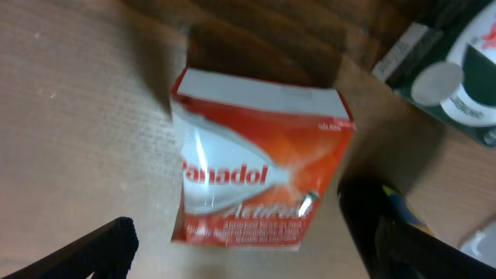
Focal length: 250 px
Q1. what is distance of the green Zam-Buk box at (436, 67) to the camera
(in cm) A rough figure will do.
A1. About 9 cm.

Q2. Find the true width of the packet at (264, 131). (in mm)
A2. 62 mm

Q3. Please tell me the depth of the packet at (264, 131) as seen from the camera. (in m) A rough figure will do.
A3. Maybe 0.09 m.

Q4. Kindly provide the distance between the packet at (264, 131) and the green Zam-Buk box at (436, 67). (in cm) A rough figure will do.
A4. About 7 cm.

